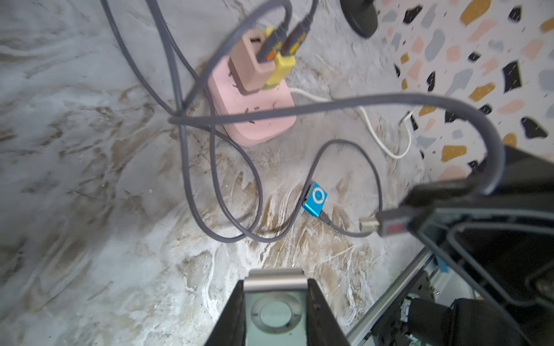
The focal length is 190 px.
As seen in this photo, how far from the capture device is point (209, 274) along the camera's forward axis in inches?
8.00

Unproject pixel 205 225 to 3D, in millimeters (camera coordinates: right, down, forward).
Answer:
(-73, 46, 209)

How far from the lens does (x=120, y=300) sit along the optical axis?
165mm

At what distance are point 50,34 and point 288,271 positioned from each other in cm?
26.7

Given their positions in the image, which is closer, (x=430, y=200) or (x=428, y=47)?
(x=430, y=200)

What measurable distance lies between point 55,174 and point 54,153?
0.016 metres

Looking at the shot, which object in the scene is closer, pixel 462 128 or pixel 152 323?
pixel 152 323

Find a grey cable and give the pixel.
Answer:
(299, 108)

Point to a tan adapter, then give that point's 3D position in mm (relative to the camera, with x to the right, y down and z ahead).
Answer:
(248,65), at (-24, -105, 190)

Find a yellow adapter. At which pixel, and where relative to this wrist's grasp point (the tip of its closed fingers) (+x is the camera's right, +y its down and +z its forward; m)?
(283, 67), offset (0.010, -0.160, 0.107)

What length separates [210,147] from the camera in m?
0.224

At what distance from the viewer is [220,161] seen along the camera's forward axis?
0.749 ft

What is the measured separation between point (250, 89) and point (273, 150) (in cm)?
8.2

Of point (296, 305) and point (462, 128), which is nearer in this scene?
point (296, 305)

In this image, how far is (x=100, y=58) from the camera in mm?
184

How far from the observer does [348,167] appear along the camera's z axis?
1.133 feet

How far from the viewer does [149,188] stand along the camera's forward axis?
188 millimetres

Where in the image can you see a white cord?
[373, 133]

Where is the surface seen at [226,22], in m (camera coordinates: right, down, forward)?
(-0.064, -0.198, 0.262)

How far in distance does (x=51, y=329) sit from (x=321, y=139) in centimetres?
34.4

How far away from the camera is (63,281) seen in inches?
5.90
